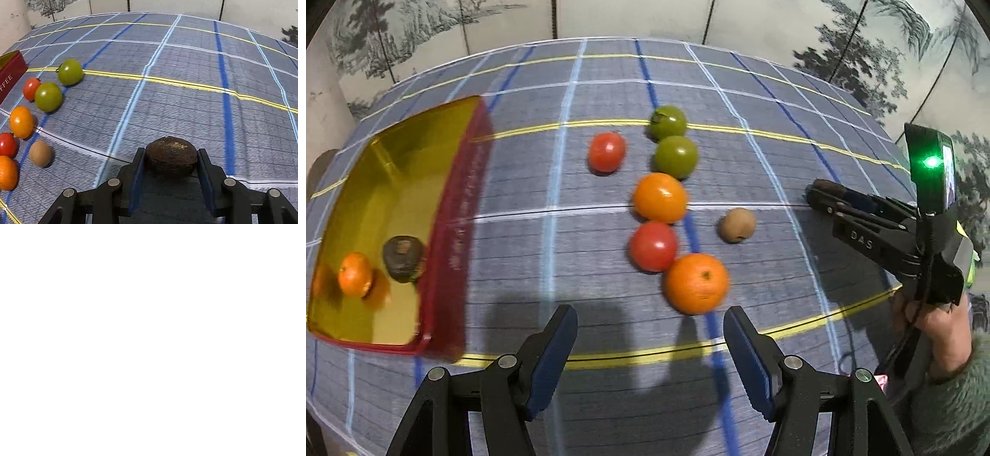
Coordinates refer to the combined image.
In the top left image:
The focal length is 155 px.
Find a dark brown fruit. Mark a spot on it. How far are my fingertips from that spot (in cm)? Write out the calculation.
Where the fingertips would meet: pixel (172, 155), depth: about 12.9 cm
Dark brown fruit: pixel (171, 156), depth: about 10.2 cm
Ahead = object depth - fingertip depth = 10.2 - 12.9 = -2.7 cm
Right of the fingertips: about -0.1 cm
Down from the fingertips: about -0.7 cm
Distance = sqrt(ahead^2 + right^2 + down^2) = sqrt((-2.7)^2 + (-0.1)^2 + (-0.7)^2) = 2.8 cm
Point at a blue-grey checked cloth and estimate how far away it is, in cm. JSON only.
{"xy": [197, 105], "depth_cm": 16.8}
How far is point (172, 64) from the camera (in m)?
0.217
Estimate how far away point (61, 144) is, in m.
0.127
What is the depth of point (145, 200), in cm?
10.4
